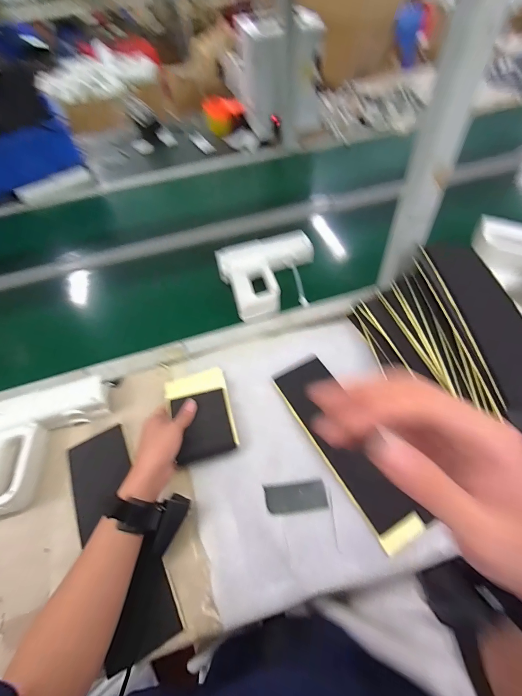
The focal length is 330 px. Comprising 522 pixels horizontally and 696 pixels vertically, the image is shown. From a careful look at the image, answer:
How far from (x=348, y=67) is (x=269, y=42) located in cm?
115.6

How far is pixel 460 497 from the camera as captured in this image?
16.1 cm

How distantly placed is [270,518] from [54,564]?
0.30 m

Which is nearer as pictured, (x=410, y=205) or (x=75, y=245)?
(x=410, y=205)

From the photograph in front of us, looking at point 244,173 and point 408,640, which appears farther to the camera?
point 244,173

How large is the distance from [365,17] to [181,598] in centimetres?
234.2

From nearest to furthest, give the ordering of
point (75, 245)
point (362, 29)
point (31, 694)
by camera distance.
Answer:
point (31, 694) → point (75, 245) → point (362, 29)

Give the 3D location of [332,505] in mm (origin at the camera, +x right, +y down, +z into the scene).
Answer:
(101, 220, 466)

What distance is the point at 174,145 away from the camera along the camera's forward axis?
4.186 feet

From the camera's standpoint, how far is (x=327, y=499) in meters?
0.47

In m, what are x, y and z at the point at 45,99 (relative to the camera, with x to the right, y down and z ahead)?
(-0.660, -0.764, 0.998)

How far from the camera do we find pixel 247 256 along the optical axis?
720mm

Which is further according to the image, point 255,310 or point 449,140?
point 255,310

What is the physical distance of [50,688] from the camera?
324mm

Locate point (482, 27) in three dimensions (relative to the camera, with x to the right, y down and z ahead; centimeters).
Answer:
(22.6, -32.8, 32.7)

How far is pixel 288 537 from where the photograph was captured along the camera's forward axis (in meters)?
0.45

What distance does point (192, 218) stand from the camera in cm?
123.2

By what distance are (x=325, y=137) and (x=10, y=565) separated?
138.4cm

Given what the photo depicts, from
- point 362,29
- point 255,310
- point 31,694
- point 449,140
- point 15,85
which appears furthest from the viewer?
point 362,29

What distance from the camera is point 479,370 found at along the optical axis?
420 mm

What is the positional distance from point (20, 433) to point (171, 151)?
3.907 feet

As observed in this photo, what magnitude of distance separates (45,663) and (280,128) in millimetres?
1307

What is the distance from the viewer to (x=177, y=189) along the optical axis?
116.5 centimetres
